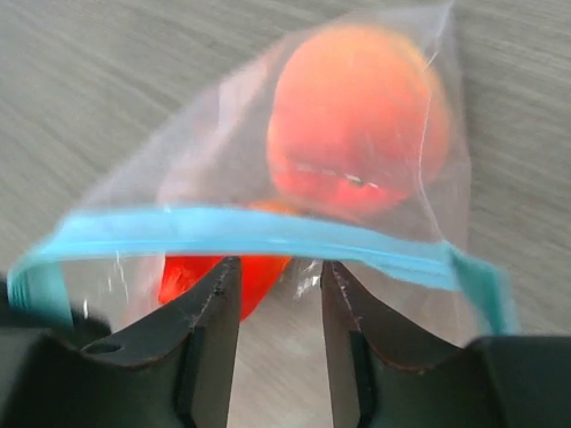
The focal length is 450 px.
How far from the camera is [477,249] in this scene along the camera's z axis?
20.7 centimetres

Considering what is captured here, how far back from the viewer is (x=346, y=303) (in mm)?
100

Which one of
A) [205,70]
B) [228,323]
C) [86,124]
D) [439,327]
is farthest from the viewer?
[86,124]

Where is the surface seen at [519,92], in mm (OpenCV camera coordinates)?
(106, -55, 203)

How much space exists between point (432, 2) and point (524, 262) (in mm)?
133

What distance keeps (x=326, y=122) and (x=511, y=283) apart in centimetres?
12.1

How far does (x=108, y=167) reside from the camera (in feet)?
1.064

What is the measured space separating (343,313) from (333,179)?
149mm

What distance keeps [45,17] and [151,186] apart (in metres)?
0.192

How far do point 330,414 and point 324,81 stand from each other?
17.8 cm

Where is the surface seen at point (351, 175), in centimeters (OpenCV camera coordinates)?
(3.4, -2.0, 23.5)

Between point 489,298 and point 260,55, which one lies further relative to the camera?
point 260,55

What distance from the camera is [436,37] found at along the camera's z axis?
0.222m

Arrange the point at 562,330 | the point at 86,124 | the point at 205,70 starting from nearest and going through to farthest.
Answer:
1. the point at 562,330
2. the point at 205,70
3. the point at 86,124

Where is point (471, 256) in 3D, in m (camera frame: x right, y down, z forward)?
(0.086, 0.020, 0.208)

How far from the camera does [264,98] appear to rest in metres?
0.266

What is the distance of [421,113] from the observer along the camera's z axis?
22.0 cm

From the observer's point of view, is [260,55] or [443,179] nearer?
[443,179]

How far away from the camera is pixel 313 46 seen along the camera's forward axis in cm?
25.2

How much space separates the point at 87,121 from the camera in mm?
338

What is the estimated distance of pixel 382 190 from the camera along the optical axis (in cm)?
22.7

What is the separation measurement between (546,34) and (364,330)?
0.184 m

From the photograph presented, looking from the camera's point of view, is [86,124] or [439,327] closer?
[439,327]
